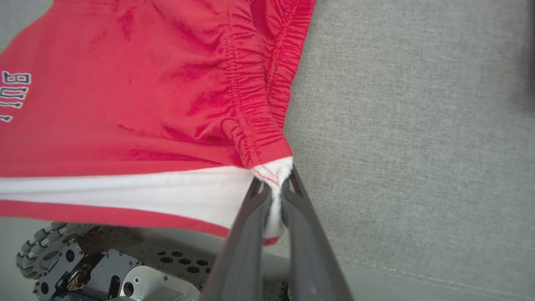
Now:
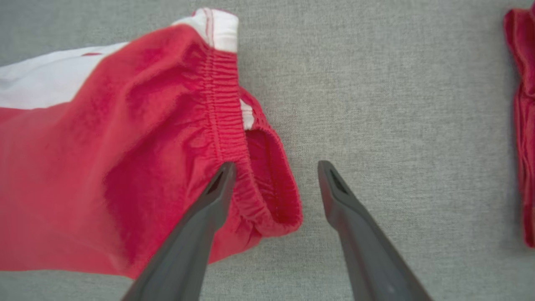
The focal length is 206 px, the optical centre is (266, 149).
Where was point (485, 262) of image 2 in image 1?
[491, 111]
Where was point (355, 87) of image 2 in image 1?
out of view
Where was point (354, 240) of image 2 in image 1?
on the gripper
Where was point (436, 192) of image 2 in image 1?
[445, 29]
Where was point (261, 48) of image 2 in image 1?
out of view
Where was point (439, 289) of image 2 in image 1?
[436, 130]
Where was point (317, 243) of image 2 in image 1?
[316, 59]
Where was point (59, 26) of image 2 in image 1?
out of view
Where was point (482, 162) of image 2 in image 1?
[495, 12]
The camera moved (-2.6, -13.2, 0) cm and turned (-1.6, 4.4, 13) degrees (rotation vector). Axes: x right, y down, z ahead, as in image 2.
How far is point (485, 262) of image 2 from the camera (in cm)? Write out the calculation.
In image 1: (491, 111)
Lens distortion: too large to triangulate
Depth by eye ≈ 12.8 cm
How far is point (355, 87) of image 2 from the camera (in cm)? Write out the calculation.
In image 1: out of view, so can't triangulate
Depth by eye ≈ 13.7 cm
